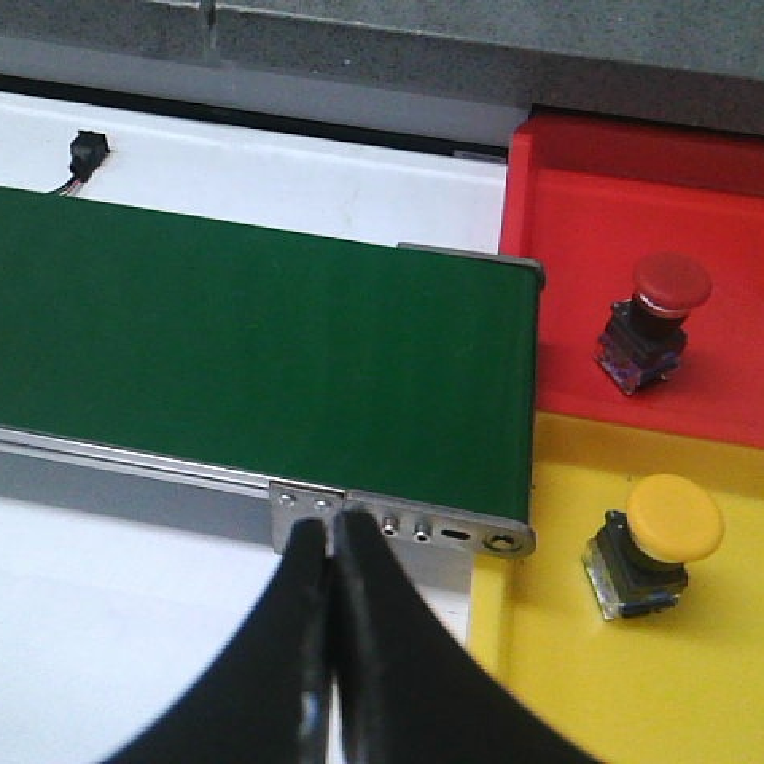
<question>Should a centred tool travel towards or away from the left side of the frame to grab the red tray near (605, 191)?</question>
<answer>Away from.</answer>
<question>Which way should the camera pan to bring the yellow button near (675, 521) to the middle of the frame: left or right?</question>
<answer>Right.</answer>
<question>If you ran np.fliplr on the photo, which side would the red tray near (605, 191) appear on, left or right?</question>
<answer>Left.</answer>
